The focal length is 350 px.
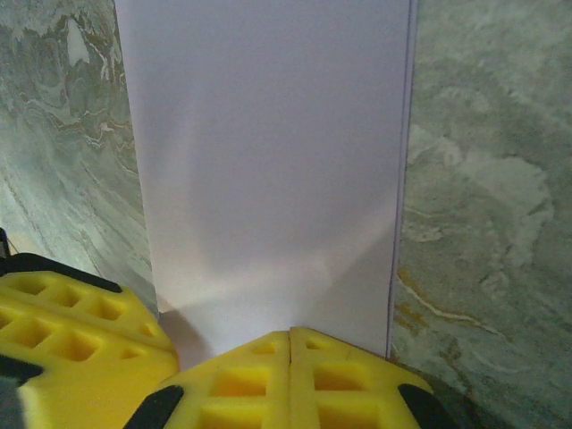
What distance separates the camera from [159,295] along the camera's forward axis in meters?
0.146

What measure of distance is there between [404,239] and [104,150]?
0.443ft

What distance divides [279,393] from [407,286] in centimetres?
3.2

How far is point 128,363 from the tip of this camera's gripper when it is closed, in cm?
4.7

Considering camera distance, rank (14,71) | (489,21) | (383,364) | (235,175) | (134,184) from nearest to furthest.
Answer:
(489,21) < (383,364) < (235,175) < (134,184) < (14,71)

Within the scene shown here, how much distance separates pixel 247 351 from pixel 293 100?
0.186 ft

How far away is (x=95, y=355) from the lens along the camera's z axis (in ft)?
0.315

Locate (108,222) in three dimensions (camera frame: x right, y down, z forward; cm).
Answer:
(-8.5, 0.3, 16.4)

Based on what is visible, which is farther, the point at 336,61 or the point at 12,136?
the point at 12,136

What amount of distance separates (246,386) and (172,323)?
0.268 ft

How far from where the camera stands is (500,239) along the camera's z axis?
0.184 ft

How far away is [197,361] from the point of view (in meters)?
0.137

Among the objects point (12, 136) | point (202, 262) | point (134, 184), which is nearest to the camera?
point (202, 262)

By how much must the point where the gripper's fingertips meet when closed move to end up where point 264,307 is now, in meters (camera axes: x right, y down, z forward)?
(-0.007, -0.009, 0.007)

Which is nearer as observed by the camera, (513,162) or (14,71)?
(513,162)

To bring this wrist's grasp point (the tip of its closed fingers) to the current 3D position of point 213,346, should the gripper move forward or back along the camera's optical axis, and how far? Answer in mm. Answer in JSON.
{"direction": "forward", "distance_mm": 32}

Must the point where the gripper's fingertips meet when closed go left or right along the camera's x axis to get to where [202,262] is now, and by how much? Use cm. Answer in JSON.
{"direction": "left", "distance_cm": 2.9}

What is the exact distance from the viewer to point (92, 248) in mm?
189

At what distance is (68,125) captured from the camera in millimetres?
171

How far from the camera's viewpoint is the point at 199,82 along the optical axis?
9.7 centimetres

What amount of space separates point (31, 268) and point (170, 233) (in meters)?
0.047

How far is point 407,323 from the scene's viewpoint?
7.1 centimetres

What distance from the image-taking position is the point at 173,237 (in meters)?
0.126

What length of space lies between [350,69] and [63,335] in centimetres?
10.3

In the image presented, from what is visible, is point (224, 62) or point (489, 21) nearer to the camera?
point (489, 21)

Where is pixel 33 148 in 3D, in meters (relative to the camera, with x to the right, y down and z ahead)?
(-0.162, -0.042, 0.221)

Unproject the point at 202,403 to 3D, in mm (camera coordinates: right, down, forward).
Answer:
(-14, 32, 59)
